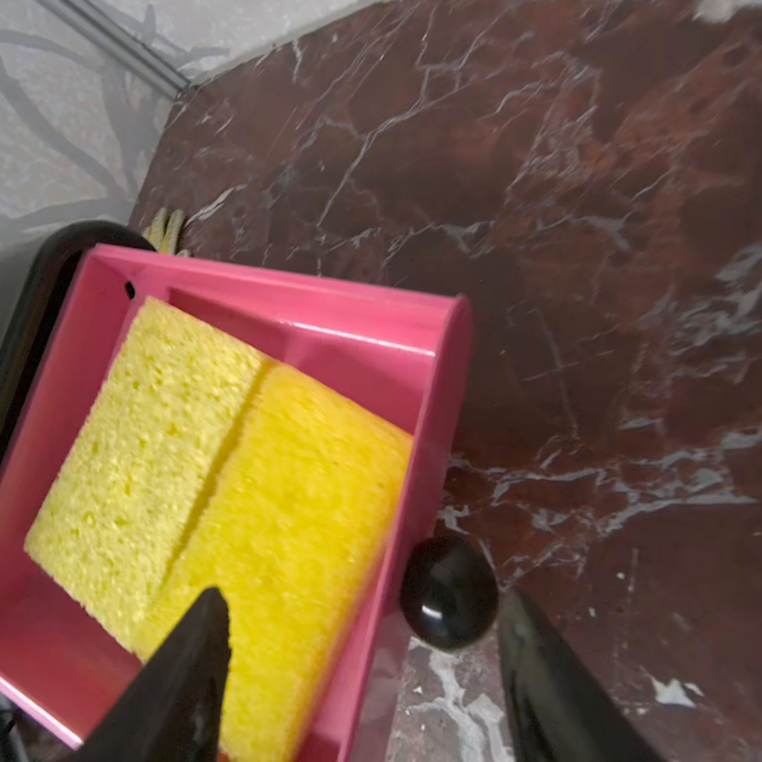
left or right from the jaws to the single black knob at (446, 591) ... Right.
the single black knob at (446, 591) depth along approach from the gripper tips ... 3 cm.
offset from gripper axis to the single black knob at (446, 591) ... Right 2 cm; down 4 cm.
